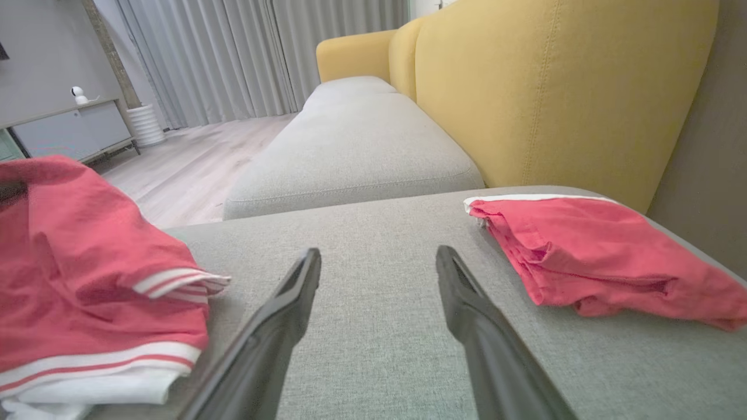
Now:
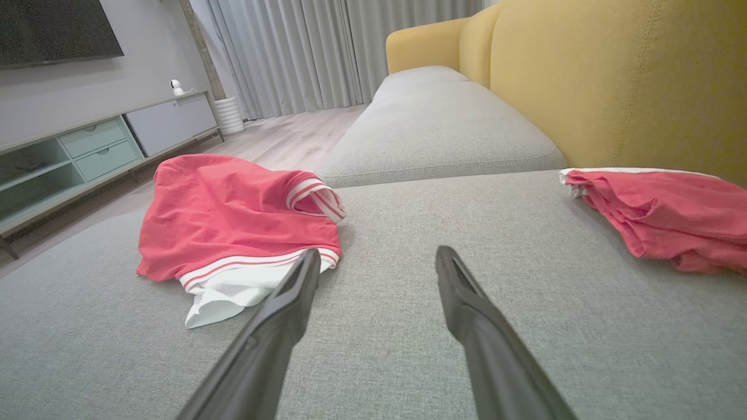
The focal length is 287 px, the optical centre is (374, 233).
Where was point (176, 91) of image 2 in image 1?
[79, 99]
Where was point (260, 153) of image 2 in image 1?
[182, 166]
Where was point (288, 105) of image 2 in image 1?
[215, 113]
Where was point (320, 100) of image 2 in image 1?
[250, 107]
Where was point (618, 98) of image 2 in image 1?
[524, 116]
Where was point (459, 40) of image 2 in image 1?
[388, 51]
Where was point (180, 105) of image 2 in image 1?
[83, 115]
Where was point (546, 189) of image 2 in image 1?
[455, 216]
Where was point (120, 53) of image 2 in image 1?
[5, 57]
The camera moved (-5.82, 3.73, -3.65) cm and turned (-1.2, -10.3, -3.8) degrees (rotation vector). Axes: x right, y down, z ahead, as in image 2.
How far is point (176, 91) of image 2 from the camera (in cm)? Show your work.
Match in image 1: (79, 99)
Lens distortion: too large to triangulate
Depth ≈ 250.1 cm
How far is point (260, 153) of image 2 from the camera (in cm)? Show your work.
Match in image 1: (182, 166)
Lens distortion: small
With the camera's turn undone = (182, 166) rotated by (1.2, 10.3, 3.8) degrees = (253, 156)
Shift in x = 253 − 260 = -7 px, too small to triangulate
Depth ≈ 229.7 cm
